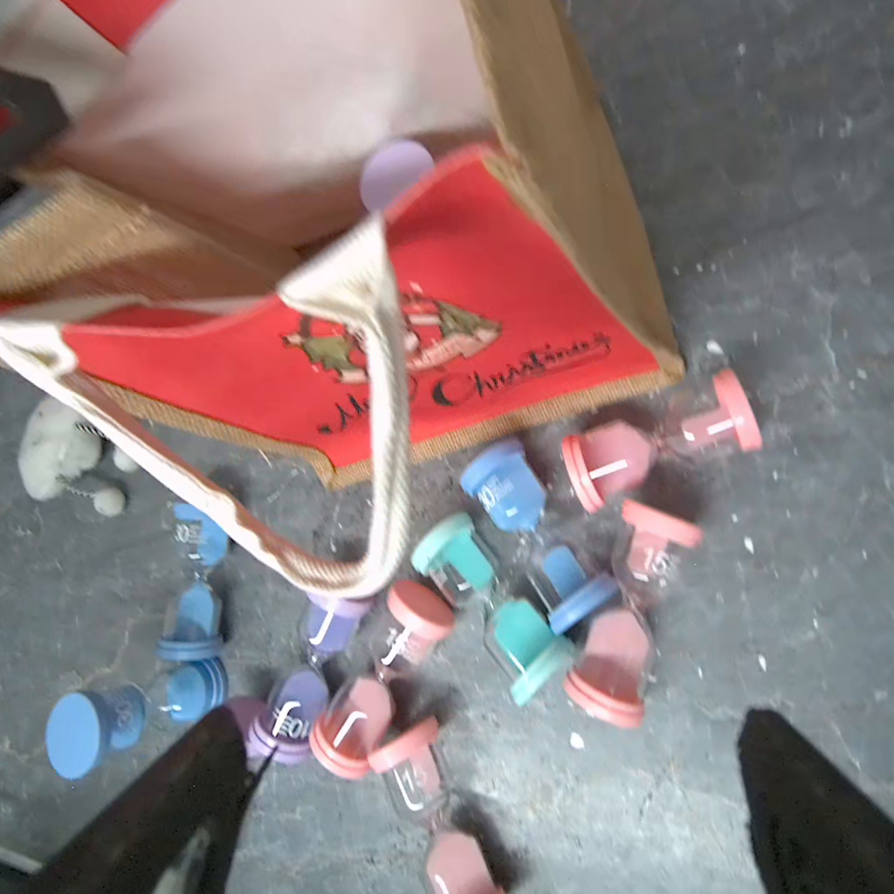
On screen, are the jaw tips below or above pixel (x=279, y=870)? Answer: above
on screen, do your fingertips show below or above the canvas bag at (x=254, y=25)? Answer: below
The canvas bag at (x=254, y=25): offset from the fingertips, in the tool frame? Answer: 10.7 cm left, 10.9 cm up, 22.3 cm forward
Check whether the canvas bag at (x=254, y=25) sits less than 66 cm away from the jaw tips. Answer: yes
